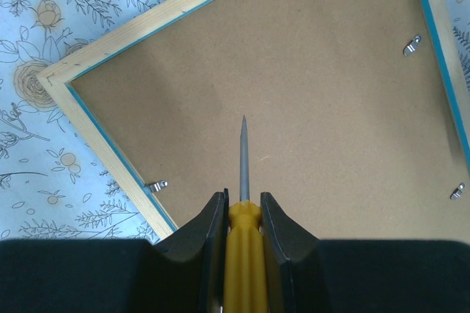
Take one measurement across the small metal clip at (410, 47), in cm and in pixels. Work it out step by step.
Physical size ≈ 2.4 cm
Edge pixels: (404, 55), (420, 36)
Size in the image = √((420 - 404)² + (55 - 36)²) = 25 px
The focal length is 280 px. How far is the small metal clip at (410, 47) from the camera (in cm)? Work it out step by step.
Depth = focal length × physical size / size in the image = 280 × 2.4 / 25 = 26.9 cm
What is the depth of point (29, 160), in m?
0.24
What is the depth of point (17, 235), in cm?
25.8
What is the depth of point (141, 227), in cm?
27.8
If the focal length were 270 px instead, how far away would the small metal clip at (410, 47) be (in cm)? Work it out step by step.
Depth = focal length × physical size / size in the image = 270 × 2.4 / 25 = 25.9 cm
